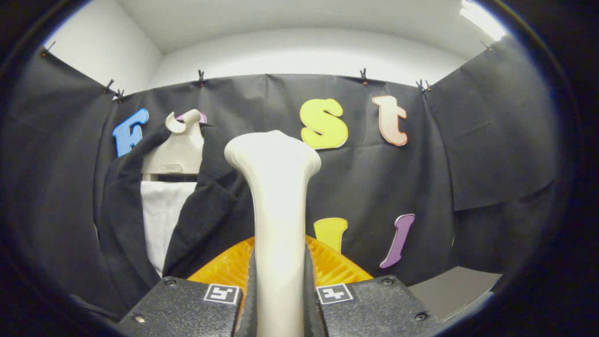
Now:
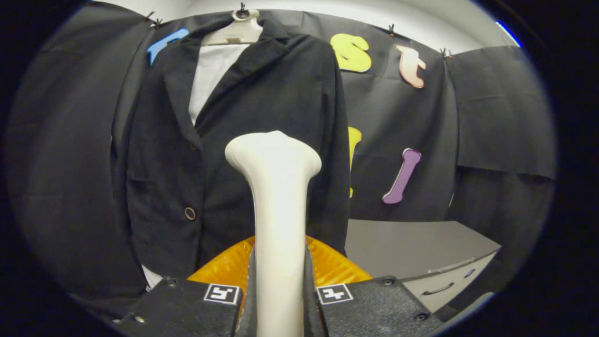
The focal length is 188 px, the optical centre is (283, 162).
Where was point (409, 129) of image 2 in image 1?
[398, 193]
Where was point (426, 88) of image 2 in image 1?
[410, 141]
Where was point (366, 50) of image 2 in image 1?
[340, 116]
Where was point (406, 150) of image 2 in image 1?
[397, 219]
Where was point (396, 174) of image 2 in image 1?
[391, 241]
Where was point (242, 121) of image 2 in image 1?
hidden
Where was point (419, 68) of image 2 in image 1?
[400, 118]
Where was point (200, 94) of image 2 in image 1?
[156, 250]
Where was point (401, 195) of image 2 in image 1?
[400, 255]
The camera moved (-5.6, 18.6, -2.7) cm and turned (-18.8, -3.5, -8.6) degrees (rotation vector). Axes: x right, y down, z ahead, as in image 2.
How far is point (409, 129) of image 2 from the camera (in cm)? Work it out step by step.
Same point in image 1: (398, 193)
Lens distortion: too large to triangulate
Depth by eye ≈ 70.4 cm
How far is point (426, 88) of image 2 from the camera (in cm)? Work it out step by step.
Same point in image 1: (410, 141)
Lens distortion: too large to triangulate
Depth by eye ≈ 65.5 cm
